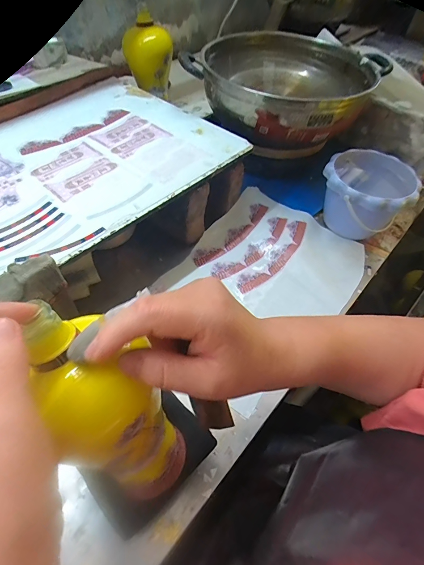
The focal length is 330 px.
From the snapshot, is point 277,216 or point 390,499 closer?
point 390,499

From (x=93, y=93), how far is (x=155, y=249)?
36.4cm

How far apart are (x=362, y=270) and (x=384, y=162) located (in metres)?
0.22

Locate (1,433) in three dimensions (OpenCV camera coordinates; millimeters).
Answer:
(-90, 64, 142)

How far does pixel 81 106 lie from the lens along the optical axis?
0.64 m

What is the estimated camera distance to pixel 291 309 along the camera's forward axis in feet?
1.80

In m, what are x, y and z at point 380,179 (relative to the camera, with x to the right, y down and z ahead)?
(0.332, -0.204, 0.658)

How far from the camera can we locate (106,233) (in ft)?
1.40

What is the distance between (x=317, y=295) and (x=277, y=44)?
25.02 inches

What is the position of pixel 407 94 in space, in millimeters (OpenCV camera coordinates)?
(510, -490, 870)

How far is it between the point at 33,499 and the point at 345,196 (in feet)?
1.80

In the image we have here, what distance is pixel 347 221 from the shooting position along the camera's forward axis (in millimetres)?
597

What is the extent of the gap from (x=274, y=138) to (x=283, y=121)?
0.156ft

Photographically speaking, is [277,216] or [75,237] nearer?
[75,237]

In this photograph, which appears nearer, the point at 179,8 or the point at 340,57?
the point at 340,57

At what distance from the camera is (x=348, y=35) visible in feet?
5.25

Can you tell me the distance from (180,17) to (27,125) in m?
0.80

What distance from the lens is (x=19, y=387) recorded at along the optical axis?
0.16 m

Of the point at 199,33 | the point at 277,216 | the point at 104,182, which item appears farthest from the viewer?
the point at 199,33

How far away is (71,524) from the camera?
345 millimetres

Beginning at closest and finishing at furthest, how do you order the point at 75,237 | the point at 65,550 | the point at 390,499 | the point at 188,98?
the point at 390,499, the point at 65,550, the point at 75,237, the point at 188,98

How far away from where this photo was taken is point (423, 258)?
1.18 m

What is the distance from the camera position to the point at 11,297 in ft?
1.11
